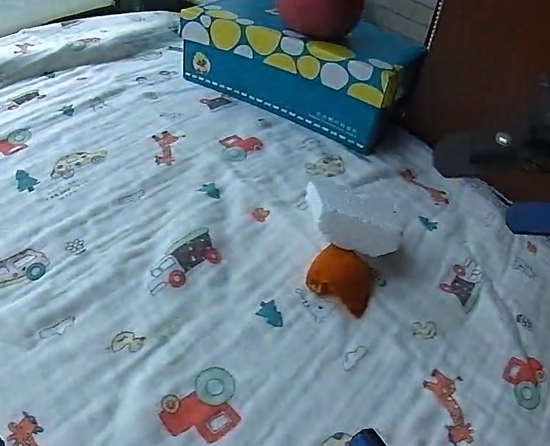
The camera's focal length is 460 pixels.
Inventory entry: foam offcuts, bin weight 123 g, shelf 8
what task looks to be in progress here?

Possibly picking up small objects

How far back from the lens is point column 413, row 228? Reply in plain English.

0.352 metres or so.

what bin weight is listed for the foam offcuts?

The listed bin weight is 123 g.

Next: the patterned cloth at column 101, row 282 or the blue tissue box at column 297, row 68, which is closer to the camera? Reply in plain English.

The closer one is the patterned cloth.

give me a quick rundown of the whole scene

A white cloth printed with cartoon vehicles, trees and giraffes covers the surface. A white foam chunk and a small orange object sit together on it, and a blue box with yellow and white dots stands at the back with a round red object on top. Dark objects are at the right edge.

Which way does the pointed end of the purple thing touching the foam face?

The thing touching the foam is orange, not purple, and its pointed end faces the bottom of the image.

